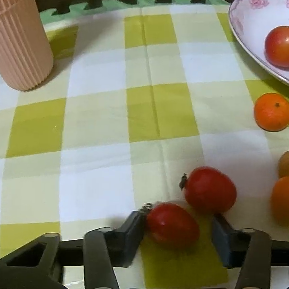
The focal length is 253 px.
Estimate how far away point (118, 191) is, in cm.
17.9
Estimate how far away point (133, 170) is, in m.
0.187
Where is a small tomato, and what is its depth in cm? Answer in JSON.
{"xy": [172, 224], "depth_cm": 14.2}
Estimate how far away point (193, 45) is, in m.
0.247
